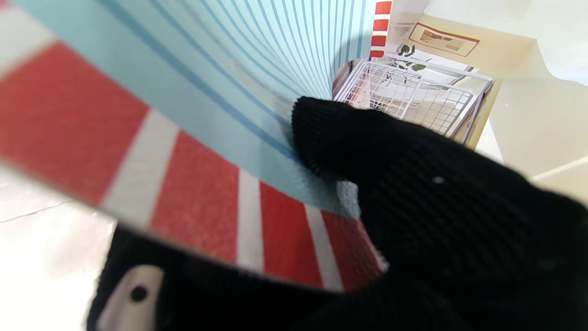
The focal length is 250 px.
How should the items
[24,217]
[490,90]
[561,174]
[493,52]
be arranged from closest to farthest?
[24,217], [490,90], [561,174], [493,52]

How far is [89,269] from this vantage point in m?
0.153

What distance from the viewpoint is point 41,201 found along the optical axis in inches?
4.57

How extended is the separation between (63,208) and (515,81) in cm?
83.1

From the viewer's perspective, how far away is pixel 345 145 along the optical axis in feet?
0.250

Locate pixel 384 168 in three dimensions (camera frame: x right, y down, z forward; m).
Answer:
(0.026, 0.000, 0.066)

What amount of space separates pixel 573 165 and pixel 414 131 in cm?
61.6

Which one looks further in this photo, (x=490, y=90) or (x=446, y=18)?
(x=446, y=18)

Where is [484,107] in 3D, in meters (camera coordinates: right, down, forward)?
(0.229, -0.069, 0.284)

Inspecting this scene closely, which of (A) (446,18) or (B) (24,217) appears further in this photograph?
(A) (446,18)

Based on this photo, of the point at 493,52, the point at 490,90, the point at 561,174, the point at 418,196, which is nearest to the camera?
the point at 418,196

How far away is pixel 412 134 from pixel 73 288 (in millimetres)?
199

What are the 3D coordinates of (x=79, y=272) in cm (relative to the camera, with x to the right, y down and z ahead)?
(-12.2, 6.3, 14.9)

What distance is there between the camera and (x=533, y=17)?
2.021 ft

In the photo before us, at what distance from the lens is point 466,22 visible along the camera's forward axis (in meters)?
0.690

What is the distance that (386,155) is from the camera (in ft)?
0.215

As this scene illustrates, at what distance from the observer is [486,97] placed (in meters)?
0.296

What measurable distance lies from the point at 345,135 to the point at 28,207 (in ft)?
0.469

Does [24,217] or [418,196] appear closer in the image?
[418,196]

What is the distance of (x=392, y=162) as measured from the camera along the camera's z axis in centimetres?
6.4

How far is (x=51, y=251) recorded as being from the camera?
129 mm

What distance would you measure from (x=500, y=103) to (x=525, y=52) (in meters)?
0.222

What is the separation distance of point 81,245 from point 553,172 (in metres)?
0.679
